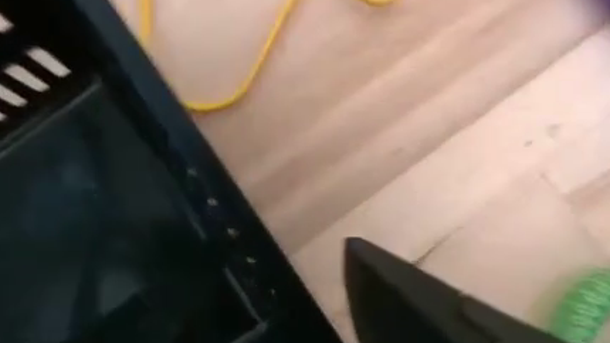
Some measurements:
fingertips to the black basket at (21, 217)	7.6 centimeters
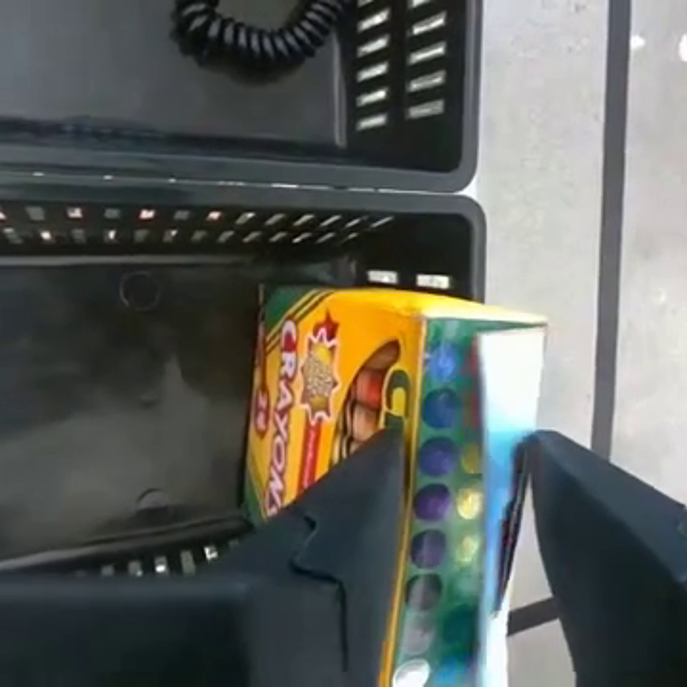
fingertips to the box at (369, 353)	2.8 centimeters
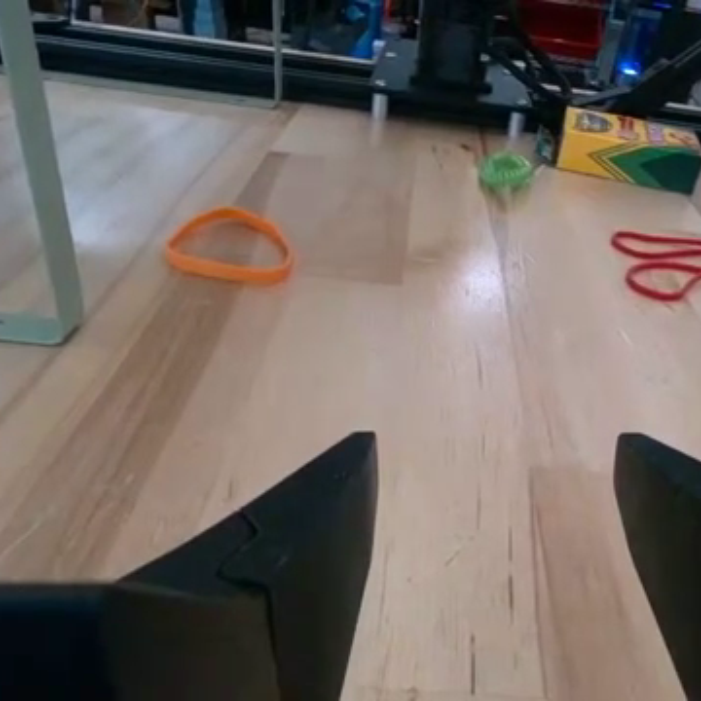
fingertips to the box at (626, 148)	37.3 centimeters
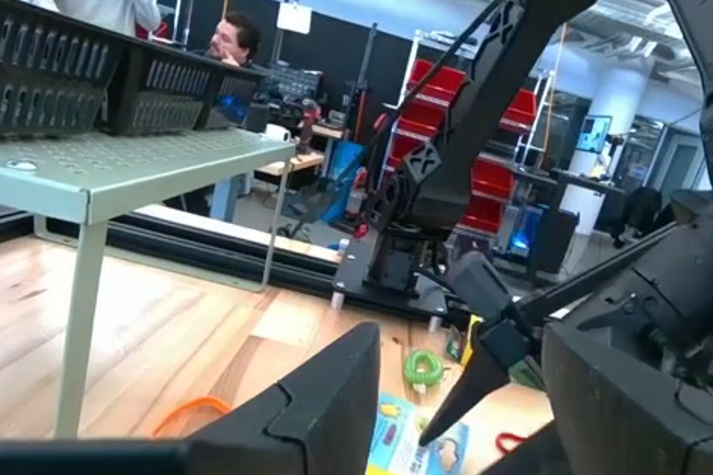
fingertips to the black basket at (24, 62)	20.4 centimeters
